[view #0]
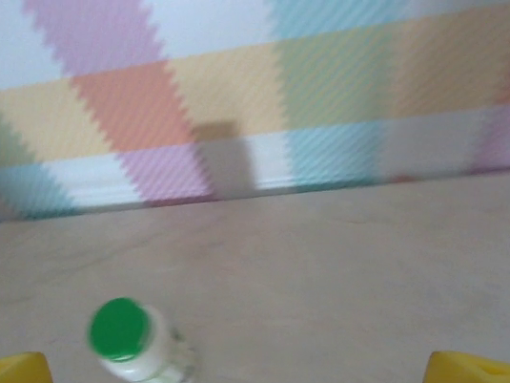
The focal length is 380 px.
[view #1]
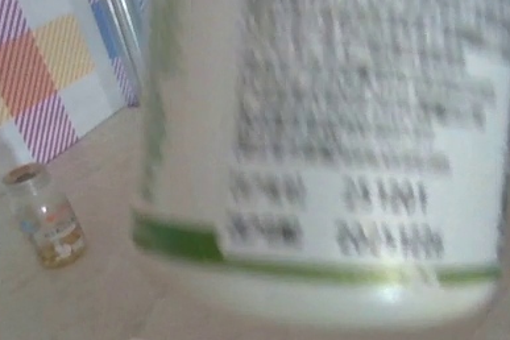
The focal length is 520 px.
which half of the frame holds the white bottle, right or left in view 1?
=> right
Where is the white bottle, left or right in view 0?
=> left
